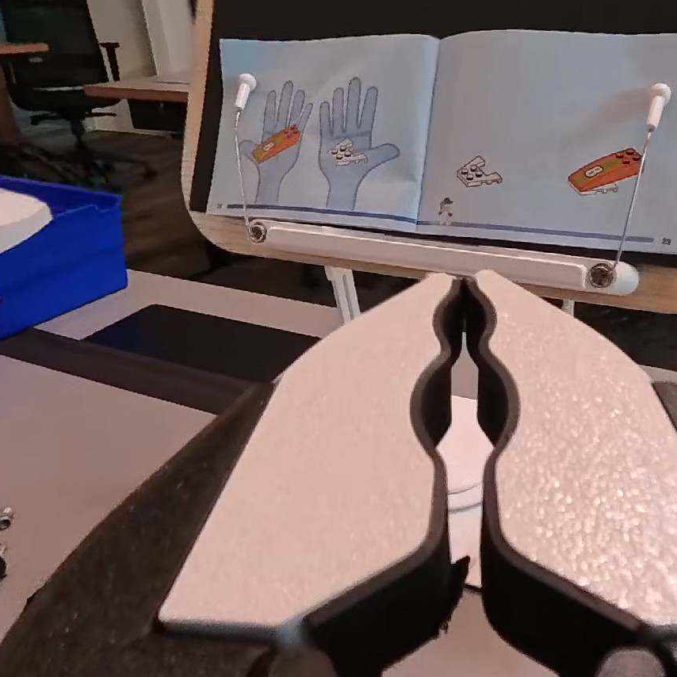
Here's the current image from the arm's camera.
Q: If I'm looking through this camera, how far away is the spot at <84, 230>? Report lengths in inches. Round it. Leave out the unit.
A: 28
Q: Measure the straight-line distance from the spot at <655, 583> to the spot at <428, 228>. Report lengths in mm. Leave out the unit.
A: 279
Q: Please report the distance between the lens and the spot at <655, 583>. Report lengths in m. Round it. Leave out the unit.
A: 0.06
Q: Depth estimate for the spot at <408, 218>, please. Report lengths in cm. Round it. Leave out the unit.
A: 33
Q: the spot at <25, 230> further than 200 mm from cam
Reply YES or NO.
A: YES
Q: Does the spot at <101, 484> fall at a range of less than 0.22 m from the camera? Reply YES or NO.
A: NO
